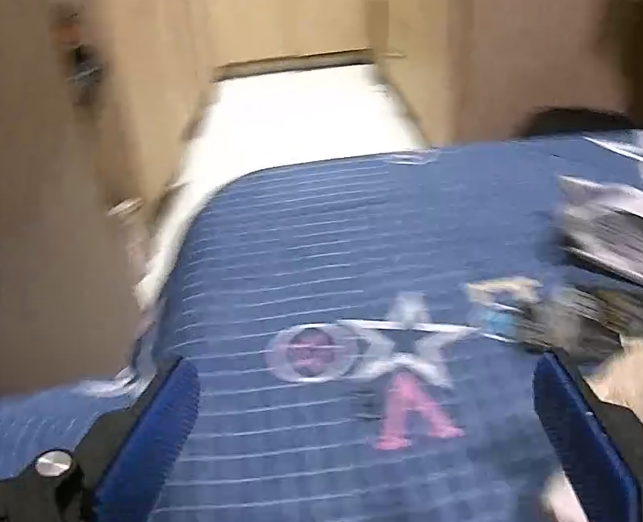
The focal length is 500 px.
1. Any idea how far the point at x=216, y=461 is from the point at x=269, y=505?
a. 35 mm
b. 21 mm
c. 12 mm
a
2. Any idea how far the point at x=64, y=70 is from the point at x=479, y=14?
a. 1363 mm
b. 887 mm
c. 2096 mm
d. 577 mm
b
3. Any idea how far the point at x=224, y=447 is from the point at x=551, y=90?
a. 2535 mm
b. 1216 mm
b
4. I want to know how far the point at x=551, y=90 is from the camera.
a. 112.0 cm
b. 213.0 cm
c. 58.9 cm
a
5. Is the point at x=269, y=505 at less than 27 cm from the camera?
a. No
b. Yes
b
